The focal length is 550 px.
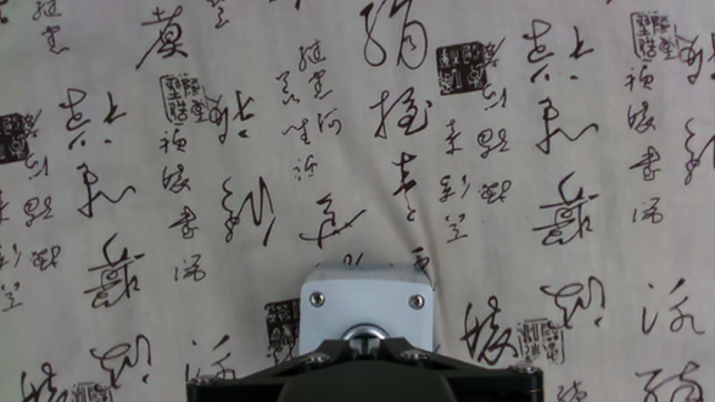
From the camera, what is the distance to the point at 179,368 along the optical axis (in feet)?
1.187

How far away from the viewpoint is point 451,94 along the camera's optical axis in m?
0.351

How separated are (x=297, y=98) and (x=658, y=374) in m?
0.294

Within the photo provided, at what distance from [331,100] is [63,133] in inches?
6.86

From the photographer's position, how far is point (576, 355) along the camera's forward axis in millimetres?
354

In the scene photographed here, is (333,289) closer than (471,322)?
Yes

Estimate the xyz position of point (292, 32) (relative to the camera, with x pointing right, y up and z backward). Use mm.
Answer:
(-41, 107, -353)

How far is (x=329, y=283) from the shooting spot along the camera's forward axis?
28.7cm

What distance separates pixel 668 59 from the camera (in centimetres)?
34.5

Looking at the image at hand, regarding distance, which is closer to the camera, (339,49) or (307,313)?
(307,313)

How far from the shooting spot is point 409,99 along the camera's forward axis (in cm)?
35.2

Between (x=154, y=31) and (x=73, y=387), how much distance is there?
0.237 m

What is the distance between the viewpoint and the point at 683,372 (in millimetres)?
351

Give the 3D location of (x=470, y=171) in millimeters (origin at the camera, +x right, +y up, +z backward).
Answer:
(73, 19, -352)

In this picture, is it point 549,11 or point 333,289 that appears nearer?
point 333,289

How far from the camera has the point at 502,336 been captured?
355mm

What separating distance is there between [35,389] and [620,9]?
44.9cm

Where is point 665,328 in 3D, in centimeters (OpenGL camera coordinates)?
(19.9, -8.2, -35.1)

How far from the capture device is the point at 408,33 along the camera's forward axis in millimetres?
351

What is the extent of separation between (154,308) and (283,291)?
85mm

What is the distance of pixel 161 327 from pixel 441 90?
237 mm
